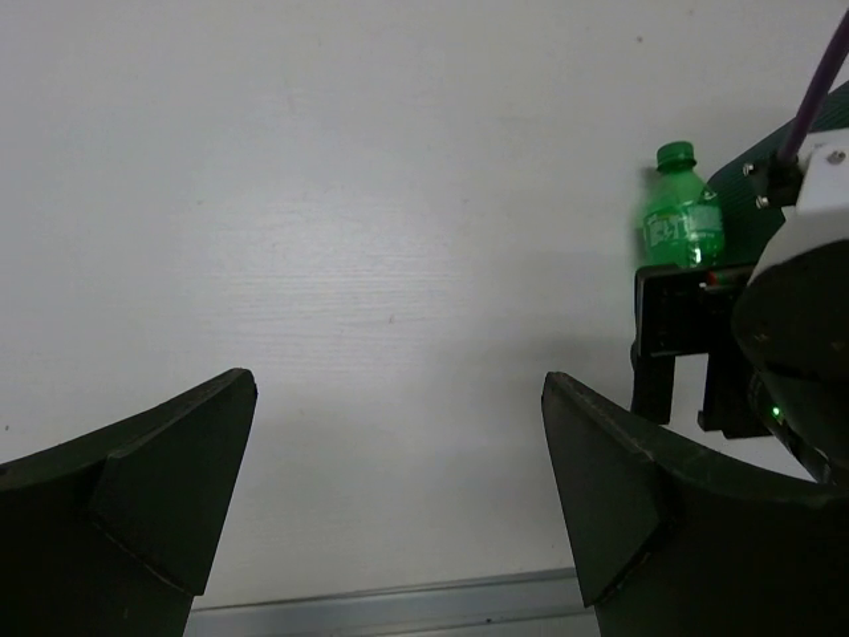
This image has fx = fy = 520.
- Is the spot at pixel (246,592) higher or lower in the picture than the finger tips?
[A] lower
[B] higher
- [A] lower
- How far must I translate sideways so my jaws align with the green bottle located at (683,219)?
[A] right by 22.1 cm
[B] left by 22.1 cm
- [A] right by 22.1 cm
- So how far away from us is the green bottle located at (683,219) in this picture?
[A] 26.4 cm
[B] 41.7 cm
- [B] 41.7 cm
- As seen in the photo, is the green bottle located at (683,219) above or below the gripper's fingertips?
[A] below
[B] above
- [B] above
